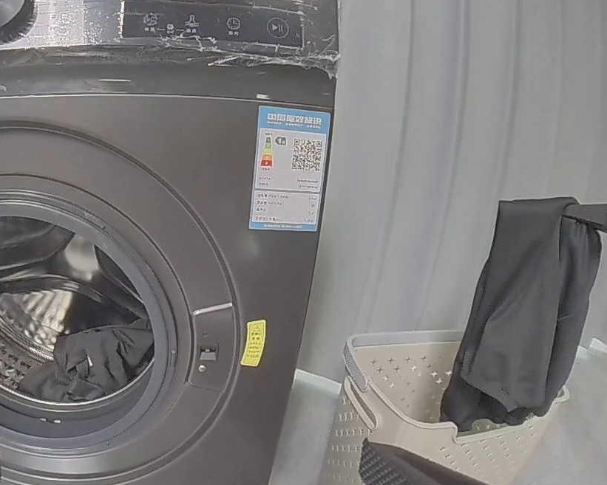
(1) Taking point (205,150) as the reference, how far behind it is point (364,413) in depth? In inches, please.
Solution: 11.6 inches.
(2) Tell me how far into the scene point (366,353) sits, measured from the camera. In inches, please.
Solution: 29.6 inches.
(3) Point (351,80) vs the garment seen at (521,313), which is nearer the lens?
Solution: The garment seen at (521,313).
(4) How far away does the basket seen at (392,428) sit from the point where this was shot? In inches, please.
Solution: 21.3 inches.
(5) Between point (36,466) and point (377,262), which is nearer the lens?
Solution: Point (36,466).
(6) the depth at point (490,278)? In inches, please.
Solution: 19.7 inches.
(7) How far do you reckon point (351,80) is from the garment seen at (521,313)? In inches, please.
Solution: 27.4 inches.
